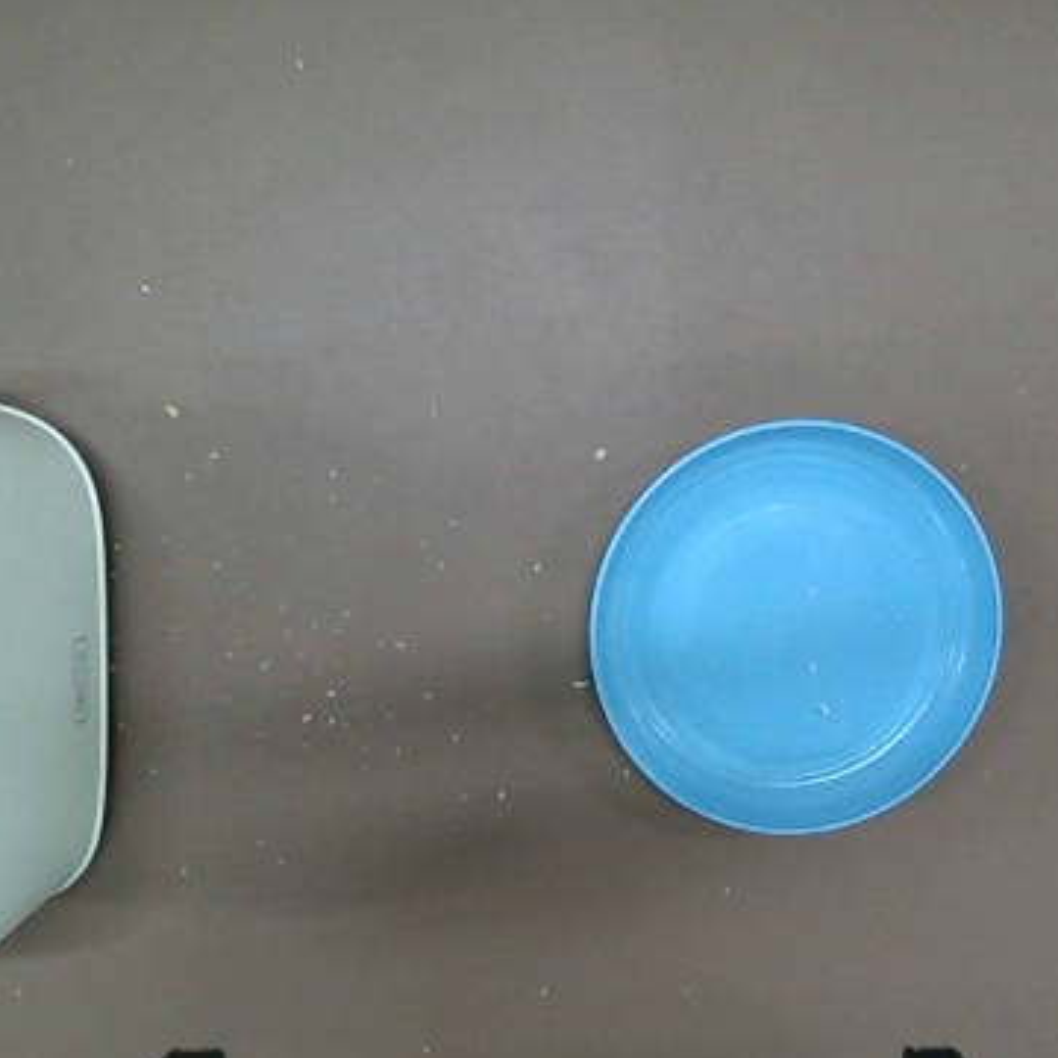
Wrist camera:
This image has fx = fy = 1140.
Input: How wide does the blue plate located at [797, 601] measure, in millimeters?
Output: 198 millimeters
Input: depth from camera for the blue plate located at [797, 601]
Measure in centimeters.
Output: 55.5 centimeters
